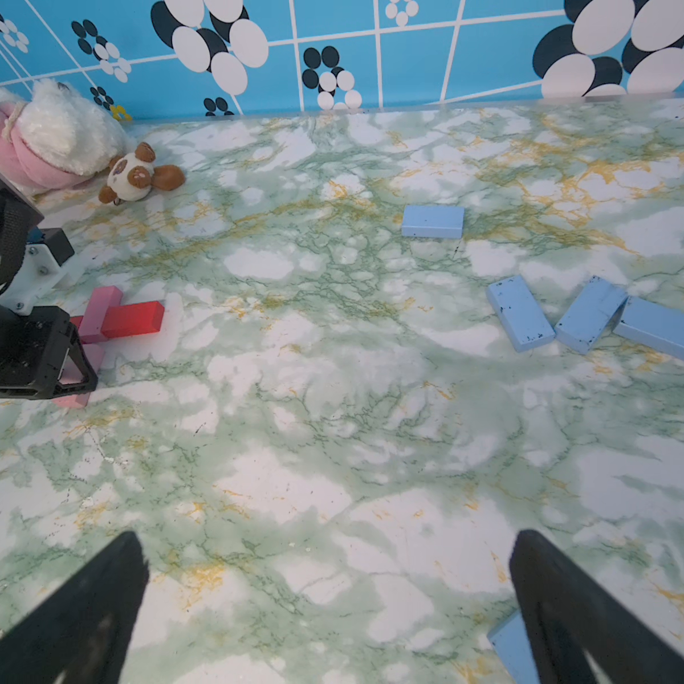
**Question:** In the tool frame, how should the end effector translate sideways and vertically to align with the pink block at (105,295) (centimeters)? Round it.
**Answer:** 24 cm to the left, then 7 cm down

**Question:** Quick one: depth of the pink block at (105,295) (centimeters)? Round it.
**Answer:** about 43 cm

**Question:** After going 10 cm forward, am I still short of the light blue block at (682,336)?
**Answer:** yes

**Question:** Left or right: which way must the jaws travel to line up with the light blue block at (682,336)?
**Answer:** right

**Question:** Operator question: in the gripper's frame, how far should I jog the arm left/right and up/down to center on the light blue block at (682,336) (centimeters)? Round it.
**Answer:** 27 cm to the right, then 4 cm down

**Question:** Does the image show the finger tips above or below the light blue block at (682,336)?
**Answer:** below

